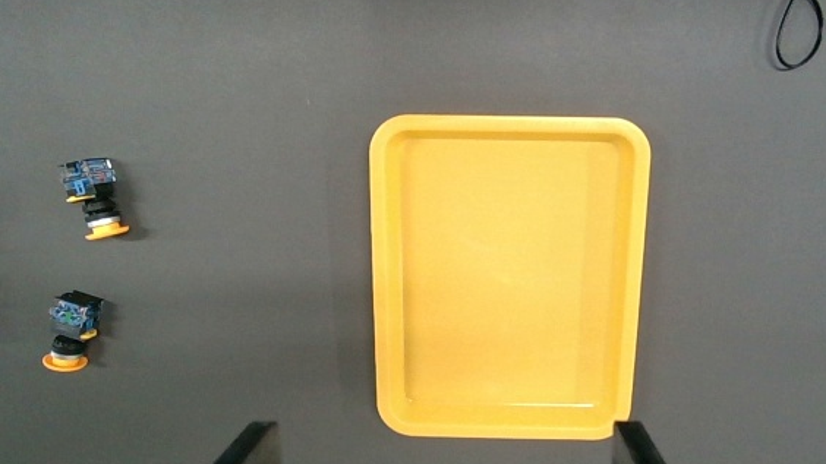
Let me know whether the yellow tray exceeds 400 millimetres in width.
No
